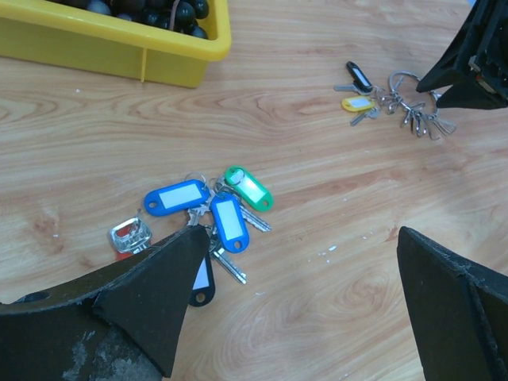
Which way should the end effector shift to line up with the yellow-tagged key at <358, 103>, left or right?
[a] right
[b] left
[a] right
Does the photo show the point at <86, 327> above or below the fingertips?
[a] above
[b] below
[b] below
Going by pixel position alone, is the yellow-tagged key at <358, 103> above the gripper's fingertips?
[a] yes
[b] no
[a] yes
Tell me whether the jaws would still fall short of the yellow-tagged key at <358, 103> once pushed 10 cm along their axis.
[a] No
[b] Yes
[b] Yes
